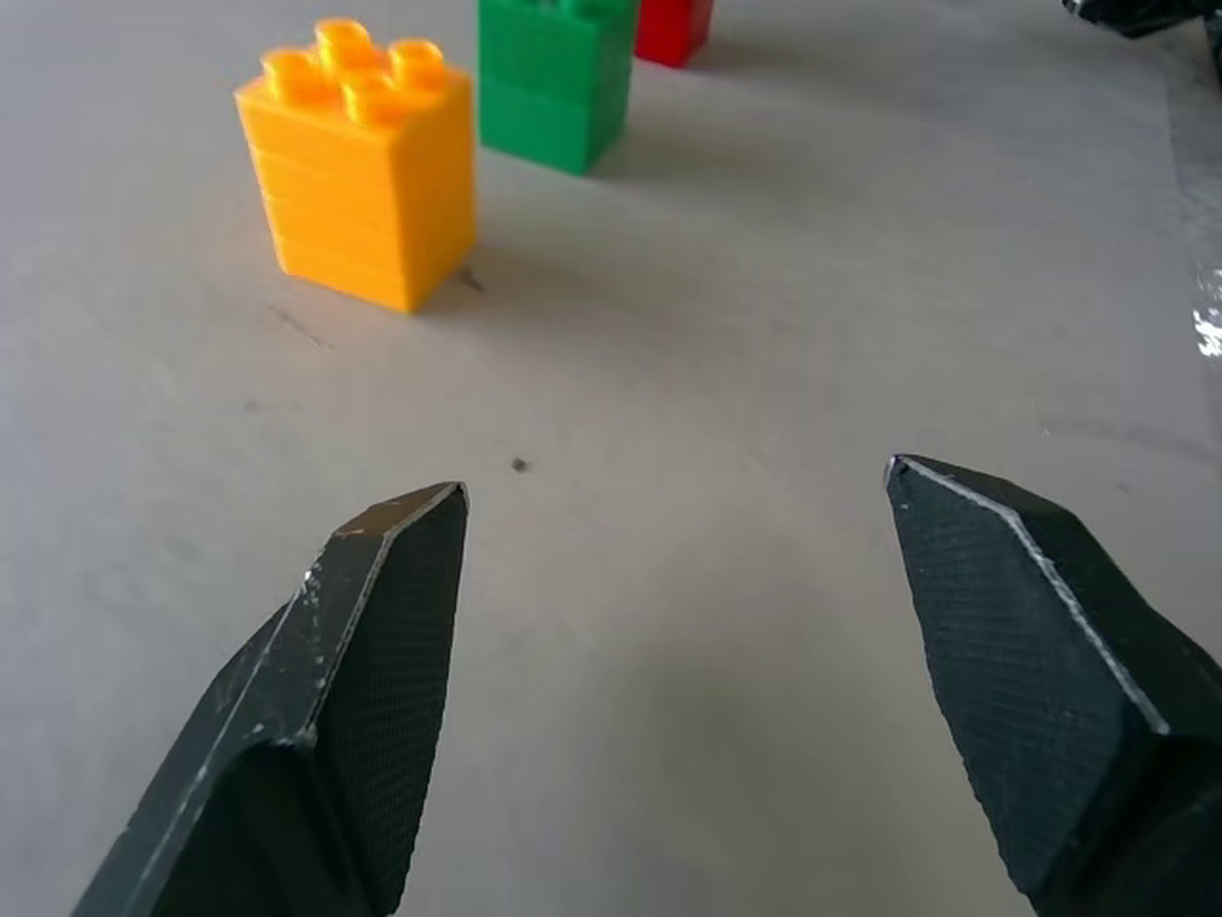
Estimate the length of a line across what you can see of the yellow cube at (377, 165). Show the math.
Real size ≈ 4.5 cm
Opposite edges: (254, 168), (472, 164)
Size in the image = √((472 - 254)² + (168 - 164)²) = 218 px
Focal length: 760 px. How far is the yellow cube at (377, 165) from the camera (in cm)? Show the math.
Distance = focal length × real size / size in the image = 760 × 4.5 / 218 = 15.7 cm
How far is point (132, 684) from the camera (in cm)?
11.1
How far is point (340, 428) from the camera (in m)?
0.15
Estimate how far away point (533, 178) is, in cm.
20.8
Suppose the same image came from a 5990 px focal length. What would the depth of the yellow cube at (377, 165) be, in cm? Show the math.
Distance = focal length × real size / size in the image = 5990 × 4.5 / 218 = 123.6 cm
